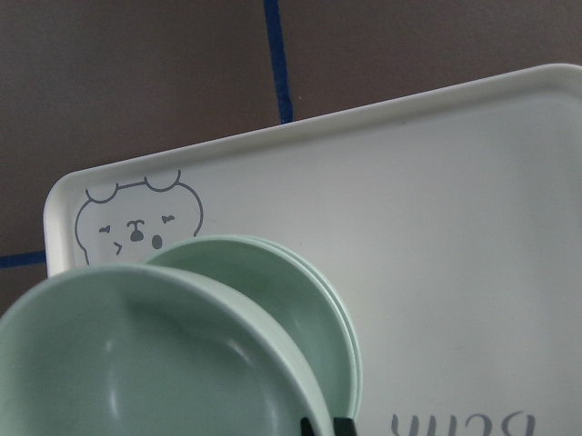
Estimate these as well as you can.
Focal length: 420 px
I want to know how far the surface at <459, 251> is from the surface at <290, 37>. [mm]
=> 173
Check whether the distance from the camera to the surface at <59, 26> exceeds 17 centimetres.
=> Yes
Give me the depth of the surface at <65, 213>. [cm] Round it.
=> 33
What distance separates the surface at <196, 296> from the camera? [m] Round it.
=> 0.19
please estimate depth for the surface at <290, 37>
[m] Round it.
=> 0.28
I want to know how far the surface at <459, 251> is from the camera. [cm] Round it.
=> 24
